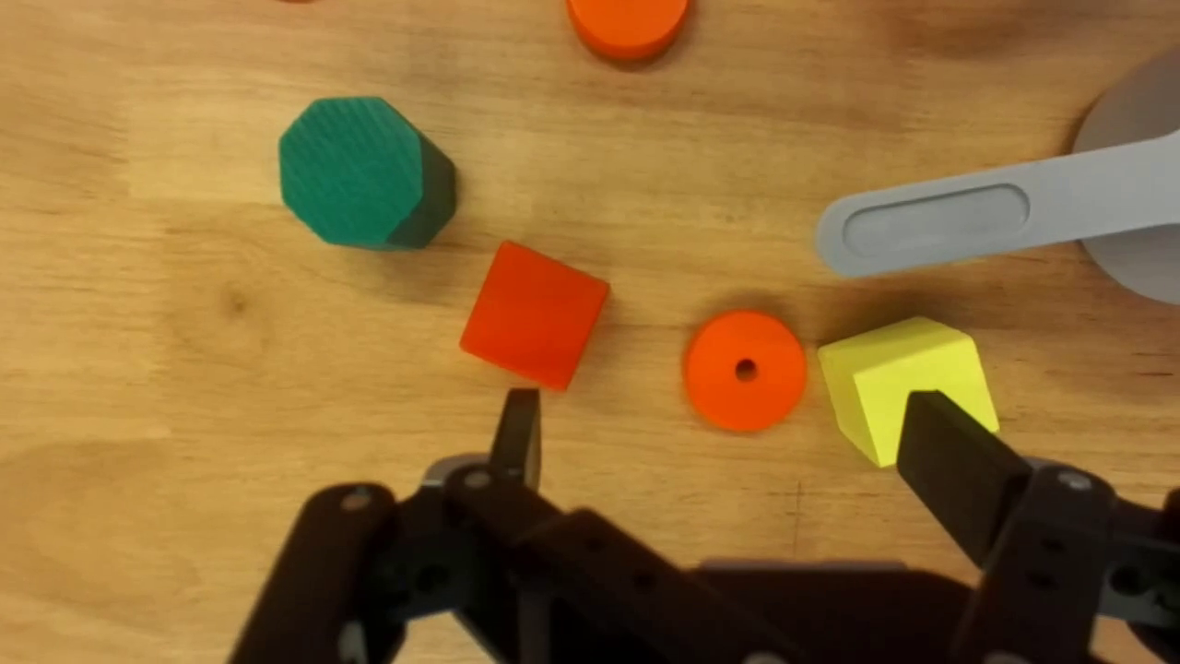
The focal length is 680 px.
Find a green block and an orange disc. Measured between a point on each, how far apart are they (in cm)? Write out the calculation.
Green block: at (366, 173), depth ≈ 17.1 cm
Orange disc: at (743, 358), depth ≈ 20.1 cm
Offset in the image plane ≈ 11.3 cm
Depth offset = 20.1 − 17.1 = 3.0 cm
Distance = √(offset in the image plane² + depth offset²) = √(11.3² + 3.0²) = 11.7 cm
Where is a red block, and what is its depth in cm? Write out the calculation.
Location: (538, 302)
Opposite edges: (510, 370), (557, 261)
Size in pixels = √((557 − 510)² + (370 − 261)²) = 119 px
Physical size ≈ 3.2 cm
Distance = focal length × physical size ÷ size in pixels = 680 × 3.2 ÷ 119 = 18.3 cm
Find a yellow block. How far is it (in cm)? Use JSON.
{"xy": [915, 356], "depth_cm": 18.3}
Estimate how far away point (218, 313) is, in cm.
21.2
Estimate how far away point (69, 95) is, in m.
0.21
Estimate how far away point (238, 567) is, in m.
0.22
